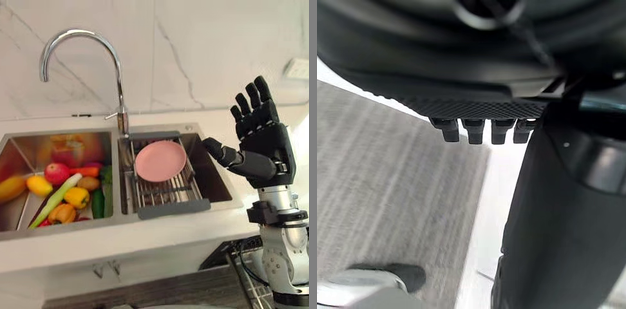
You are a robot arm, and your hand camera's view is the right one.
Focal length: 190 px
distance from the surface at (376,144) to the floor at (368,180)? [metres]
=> 0.114 metres
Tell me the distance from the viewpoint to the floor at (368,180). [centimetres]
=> 58.6 centimetres
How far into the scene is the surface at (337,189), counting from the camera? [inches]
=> 21.9 inches
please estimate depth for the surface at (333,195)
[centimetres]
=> 54.8 centimetres
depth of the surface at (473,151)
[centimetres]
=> 70.9 centimetres
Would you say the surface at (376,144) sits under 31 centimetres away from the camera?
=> Nope
